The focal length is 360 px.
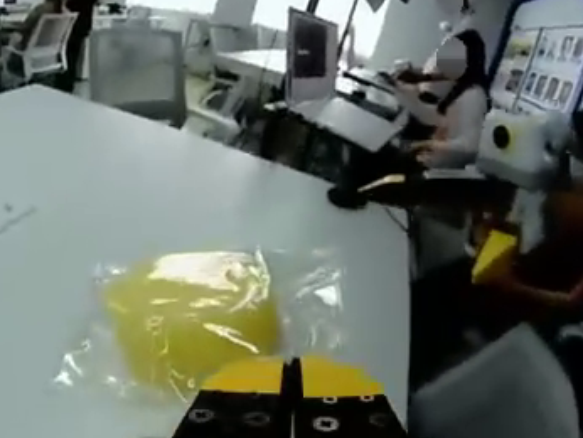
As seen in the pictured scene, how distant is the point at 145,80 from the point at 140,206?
96.3 cm

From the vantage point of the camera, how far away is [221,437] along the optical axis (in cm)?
6.6

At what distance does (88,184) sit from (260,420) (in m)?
0.58

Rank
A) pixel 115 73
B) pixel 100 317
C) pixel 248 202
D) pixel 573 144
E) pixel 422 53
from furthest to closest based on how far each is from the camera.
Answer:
pixel 422 53
pixel 115 73
pixel 248 202
pixel 100 317
pixel 573 144

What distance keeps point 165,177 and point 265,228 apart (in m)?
0.21

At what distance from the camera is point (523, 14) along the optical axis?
2774 mm

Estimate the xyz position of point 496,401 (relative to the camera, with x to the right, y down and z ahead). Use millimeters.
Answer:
(194, 181, 269)

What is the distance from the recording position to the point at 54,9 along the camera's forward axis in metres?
1.93

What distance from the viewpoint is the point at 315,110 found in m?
0.87

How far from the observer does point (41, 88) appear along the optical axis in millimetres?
851

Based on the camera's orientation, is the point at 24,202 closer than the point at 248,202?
Yes

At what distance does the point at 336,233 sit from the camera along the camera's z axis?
0.62 meters

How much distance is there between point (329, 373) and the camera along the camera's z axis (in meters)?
0.10

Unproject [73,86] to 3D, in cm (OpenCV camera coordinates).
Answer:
(-217.1, -126.1, 286.5)

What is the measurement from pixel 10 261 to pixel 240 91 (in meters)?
1.96

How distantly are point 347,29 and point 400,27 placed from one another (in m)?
2.91

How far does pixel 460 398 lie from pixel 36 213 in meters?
0.60

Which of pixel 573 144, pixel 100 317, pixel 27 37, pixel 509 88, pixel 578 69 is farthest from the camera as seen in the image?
pixel 509 88

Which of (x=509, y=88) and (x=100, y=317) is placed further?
(x=509, y=88)

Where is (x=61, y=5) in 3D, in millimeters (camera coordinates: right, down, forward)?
(-1817, -1615, 1973)

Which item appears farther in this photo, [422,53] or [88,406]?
[422,53]

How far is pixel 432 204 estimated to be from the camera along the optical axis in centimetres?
32.5

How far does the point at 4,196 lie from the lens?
0.43m
